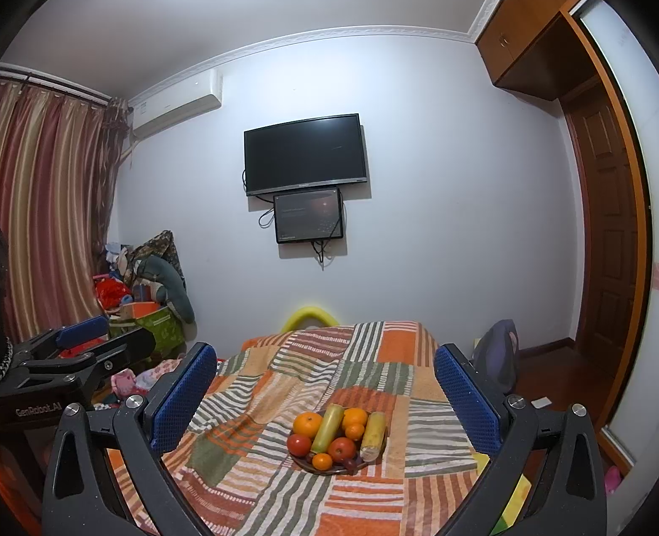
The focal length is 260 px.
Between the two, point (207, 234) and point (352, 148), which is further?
point (207, 234)

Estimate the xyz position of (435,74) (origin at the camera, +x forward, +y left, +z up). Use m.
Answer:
(1.309, -0.728, 1.323)

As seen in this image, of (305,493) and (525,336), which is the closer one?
(305,493)

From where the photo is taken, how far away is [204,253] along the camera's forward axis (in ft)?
5.375

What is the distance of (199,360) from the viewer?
0.100 metres

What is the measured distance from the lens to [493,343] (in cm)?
128.2

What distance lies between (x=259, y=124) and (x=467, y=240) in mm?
1521

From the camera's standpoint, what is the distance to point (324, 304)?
1593mm

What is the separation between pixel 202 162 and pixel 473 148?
5.971ft

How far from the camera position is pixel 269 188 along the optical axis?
57.51 inches

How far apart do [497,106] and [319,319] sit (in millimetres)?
1938

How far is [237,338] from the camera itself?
1.691 meters

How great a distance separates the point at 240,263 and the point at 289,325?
50.2 centimetres

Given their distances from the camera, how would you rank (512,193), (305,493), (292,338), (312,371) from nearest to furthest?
1. (305,493)
2. (312,371)
3. (292,338)
4. (512,193)

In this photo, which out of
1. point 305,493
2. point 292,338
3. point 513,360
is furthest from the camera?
point 513,360

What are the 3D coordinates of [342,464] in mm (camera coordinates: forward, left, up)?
(357, -25, -339)

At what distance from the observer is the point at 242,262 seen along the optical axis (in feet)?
5.302

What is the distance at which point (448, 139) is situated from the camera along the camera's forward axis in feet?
4.504

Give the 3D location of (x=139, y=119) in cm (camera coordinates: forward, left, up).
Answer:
(143.5, 153.4, 123.2)

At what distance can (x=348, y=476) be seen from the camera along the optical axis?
0.332 meters

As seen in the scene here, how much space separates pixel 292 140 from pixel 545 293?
2.018 m

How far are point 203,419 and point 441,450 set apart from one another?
1.692 feet

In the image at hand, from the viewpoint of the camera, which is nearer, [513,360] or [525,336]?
[513,360]
